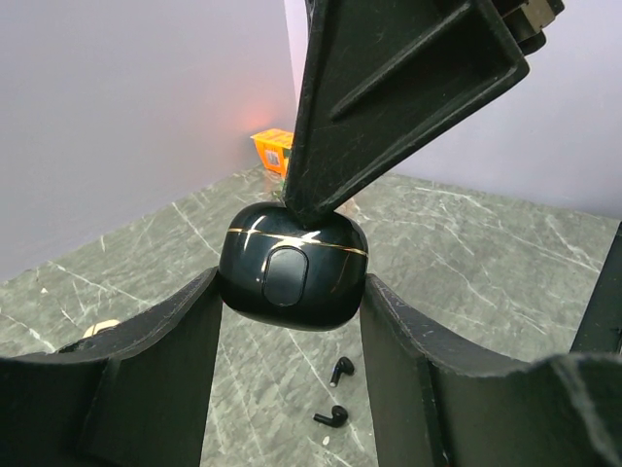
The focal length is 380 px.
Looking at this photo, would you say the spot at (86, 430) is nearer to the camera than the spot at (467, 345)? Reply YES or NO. YES
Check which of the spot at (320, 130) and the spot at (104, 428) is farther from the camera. The farther one is the spot at (320, 130).
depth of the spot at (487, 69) Approximately 10.7 cm.
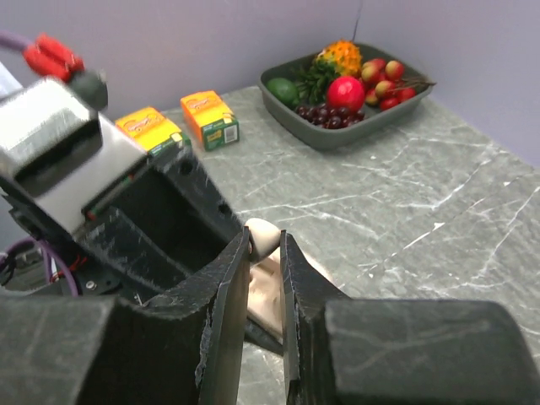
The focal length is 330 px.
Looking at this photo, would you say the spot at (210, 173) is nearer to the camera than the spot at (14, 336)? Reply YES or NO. NO
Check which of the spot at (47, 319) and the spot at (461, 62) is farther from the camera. The farther one is the spot at (461, 62).
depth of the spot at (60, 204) Approximately 16.5 cm.
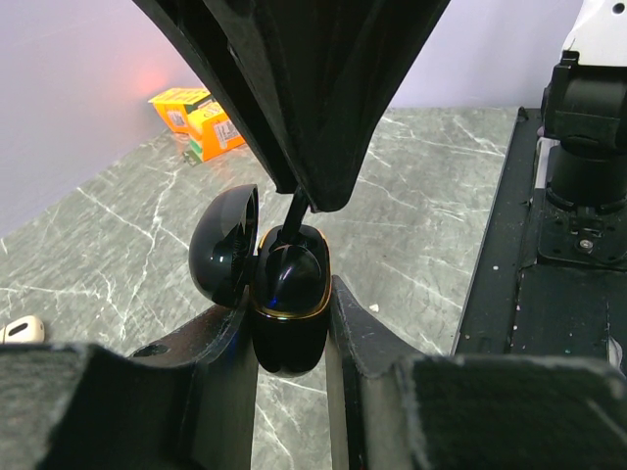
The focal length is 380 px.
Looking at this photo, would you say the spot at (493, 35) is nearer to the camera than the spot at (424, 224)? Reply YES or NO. NO
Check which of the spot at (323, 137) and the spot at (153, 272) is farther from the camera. The farther one is the spot at (153, 272).
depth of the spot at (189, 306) Approximately 40.2 cm.
